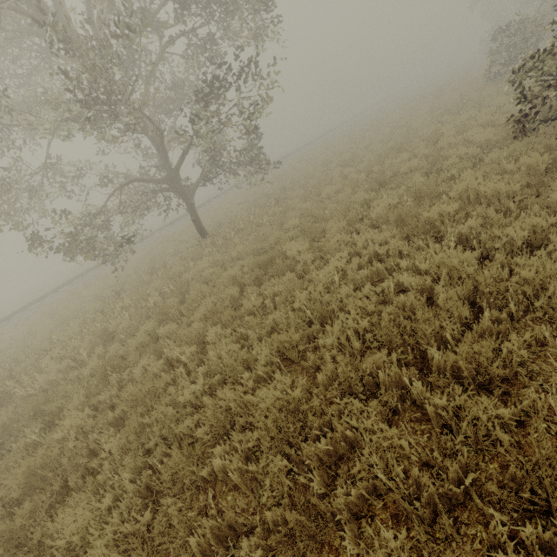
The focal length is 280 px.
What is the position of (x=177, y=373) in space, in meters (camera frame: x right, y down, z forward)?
(-1.83, 1.73, 5.06)

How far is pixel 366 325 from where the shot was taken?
3.79 meters

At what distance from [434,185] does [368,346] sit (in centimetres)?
504

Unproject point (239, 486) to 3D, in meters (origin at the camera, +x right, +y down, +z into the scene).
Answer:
(-0.44, 2.36, 3.15)

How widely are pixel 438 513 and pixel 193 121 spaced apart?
1132 centimetres

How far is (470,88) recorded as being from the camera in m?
18.6

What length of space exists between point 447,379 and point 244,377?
2722 millimetres

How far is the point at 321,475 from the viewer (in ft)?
8.98

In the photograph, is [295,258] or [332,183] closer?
[295,258]

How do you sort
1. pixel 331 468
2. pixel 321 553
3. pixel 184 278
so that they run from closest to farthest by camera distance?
1. pixel 321 553
2. pixel 331 468
3. pixel 184 278

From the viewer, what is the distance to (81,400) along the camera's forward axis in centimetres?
550

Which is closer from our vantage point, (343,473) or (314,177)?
(343,473)

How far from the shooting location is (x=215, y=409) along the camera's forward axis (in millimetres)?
3914

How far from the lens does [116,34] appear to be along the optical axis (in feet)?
25.3

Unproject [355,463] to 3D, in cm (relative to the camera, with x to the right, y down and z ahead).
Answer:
(71, 170, 256)

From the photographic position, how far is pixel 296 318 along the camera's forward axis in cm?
479

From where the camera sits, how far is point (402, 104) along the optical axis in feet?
93.9

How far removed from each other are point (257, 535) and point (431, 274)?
3959 mm

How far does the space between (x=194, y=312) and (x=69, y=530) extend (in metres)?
4.64

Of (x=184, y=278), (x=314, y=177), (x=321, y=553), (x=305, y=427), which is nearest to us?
(x=321, y=553)

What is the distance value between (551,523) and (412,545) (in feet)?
3.18

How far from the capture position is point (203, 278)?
9.21 metres

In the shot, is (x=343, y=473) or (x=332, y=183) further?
(x=332, y=183)
